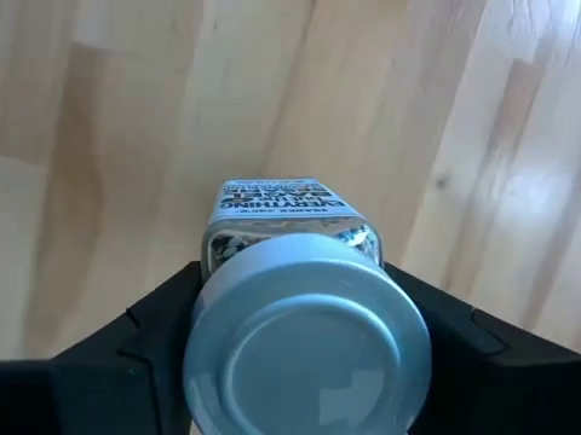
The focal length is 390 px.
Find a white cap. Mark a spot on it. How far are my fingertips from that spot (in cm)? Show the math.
Where the fingertips would meet: pixel (298, 283), depth ≈ 10.9 cm
White cap: pixel (308, 361), depth ≈ 7.1 cm
Ahead = object depth − fingertip depth = 7.1 − 10.9 = -3.8 cm
Right of the fingertips ≈ -0.2 cm
Down from the fingertips ≈ 0.8 cm
Total distance = √(ahead² + right² + down²) = √((-3.8)² + (-0.2)² + 0.8²) = 3.9 cm
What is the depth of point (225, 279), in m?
0.073
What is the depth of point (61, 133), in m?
0.148
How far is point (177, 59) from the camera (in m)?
0.154
